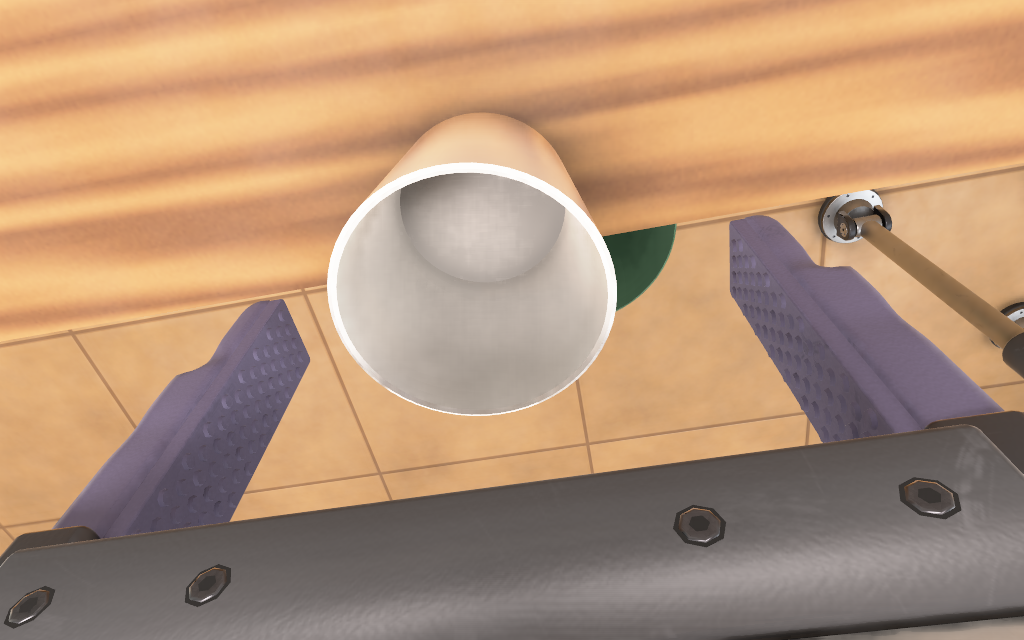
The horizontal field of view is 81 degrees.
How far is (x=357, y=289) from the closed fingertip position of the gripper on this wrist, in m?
0.037

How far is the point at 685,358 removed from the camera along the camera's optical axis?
114.5cm

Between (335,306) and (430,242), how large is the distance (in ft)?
0.210

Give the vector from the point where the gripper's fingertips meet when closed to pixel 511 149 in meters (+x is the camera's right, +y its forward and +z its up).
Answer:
(0.002, -0.013, 0.033)

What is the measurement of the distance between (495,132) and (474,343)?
0.060 meters

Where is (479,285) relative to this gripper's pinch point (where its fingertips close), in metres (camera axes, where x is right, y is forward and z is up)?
(-0.009, 0.050, 0.005)

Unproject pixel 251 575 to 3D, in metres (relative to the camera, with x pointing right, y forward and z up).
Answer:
(-0.027, 0.063, -0.027)

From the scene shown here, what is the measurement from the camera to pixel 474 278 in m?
0.203

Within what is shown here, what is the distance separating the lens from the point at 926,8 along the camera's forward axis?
170 millimetres

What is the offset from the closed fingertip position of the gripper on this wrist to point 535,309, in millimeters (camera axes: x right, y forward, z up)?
(9, 29, -3)

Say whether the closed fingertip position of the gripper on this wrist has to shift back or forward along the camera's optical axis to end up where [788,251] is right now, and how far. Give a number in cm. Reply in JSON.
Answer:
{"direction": "back", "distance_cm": 3.0}

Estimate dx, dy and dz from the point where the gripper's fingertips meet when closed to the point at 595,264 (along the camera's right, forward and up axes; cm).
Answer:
(2.2, -0.4, 0.7)

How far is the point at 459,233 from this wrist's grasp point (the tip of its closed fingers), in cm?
5.0

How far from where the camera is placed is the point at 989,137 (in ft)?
0.618

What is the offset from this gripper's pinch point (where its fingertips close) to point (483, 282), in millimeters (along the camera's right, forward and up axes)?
(-8, 51, 6)

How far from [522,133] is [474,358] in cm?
6.4

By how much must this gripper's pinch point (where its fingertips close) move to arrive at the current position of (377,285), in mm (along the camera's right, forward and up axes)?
(-35, 12, 3)

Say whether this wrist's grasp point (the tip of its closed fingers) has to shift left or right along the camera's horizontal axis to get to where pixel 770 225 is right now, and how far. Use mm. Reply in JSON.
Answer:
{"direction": "right", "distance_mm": 59}

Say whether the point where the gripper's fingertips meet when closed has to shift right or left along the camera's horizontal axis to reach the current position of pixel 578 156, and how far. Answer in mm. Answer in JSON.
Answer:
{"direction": "right", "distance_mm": 23}

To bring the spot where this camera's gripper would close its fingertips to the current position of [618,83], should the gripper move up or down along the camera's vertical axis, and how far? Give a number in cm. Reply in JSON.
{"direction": "up", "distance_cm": 6.4}
